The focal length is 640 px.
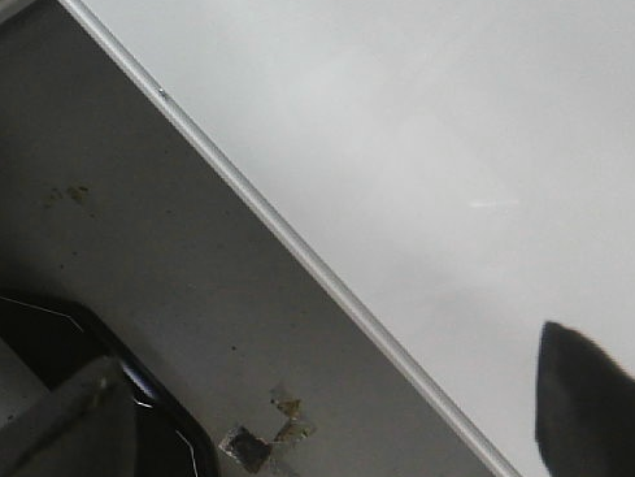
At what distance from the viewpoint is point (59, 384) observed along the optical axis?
89.0 cm

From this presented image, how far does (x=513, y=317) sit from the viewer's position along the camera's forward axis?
0.363 meters

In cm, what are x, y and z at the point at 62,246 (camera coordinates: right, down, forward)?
(-43.1, 1.3, 109.7)

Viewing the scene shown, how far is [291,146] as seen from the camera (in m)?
0.413

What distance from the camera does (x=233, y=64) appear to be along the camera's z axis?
0.413 metres

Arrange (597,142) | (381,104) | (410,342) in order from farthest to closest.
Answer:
1. (410,342)
2. (381,104)
3. (597,142)

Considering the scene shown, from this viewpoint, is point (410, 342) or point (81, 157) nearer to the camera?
point (410, 342)

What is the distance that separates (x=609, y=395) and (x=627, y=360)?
0.271 meters

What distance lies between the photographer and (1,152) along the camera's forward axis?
3.690ft

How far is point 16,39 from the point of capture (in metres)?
1.174

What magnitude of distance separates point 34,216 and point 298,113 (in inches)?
33.49

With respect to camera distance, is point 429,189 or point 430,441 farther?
point 430,441

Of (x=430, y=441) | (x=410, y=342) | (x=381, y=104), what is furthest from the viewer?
(x=430, y=441)

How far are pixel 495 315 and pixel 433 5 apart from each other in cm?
17.5

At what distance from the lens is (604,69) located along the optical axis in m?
0.280

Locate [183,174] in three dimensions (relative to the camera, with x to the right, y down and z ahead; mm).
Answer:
(-237, -113, 1138)

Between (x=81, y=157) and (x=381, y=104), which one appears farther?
(x=81, y=157)

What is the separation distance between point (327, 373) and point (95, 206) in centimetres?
49.4

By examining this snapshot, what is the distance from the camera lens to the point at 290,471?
1034 mm

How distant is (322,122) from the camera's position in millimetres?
389

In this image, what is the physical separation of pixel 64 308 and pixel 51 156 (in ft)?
0.947

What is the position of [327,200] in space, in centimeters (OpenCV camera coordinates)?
(0.7, -2.4, 41.3)

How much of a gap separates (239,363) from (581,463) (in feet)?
3.274
